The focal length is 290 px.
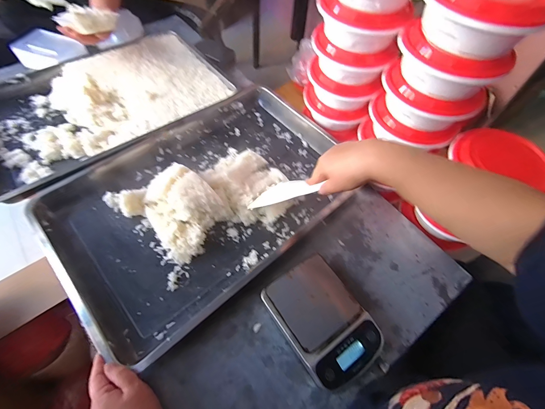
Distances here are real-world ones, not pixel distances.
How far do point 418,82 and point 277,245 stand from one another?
1.208 ft

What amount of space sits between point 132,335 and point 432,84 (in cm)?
62.1

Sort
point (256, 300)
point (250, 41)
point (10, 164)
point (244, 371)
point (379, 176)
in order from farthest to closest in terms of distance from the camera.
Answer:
point (250, 41)
point (10, 164)
point (256, 300)
point (244, 371)
point (379, 176)

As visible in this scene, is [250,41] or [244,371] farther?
[250,41]

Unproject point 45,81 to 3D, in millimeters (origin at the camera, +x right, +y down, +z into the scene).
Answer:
(-612, -331, 770)

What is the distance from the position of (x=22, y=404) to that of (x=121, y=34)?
100.5 centimetres

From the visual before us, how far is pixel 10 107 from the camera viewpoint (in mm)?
721

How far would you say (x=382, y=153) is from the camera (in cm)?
33.1

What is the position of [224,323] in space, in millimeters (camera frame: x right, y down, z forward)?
(-81, 202, 487)

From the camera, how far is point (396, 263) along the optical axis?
568 millimetres

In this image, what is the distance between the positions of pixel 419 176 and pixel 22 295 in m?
0.94

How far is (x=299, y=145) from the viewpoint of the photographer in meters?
0.71

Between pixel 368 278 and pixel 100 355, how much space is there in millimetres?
459

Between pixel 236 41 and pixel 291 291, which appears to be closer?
pixel 291 291

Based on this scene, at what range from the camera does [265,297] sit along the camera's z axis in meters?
0.48

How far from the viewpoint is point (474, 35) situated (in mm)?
361

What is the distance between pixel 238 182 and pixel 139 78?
1.468 ft

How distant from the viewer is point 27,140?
2.190 feet

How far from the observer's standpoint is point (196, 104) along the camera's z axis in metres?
0.72

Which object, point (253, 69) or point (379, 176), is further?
point (253, 69)

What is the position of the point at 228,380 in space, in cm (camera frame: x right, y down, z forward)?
(-7.0, 27.8, 45.3)

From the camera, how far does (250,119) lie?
746 millimetres

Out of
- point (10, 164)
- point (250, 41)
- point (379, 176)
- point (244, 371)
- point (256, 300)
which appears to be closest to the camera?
point (379, 176)
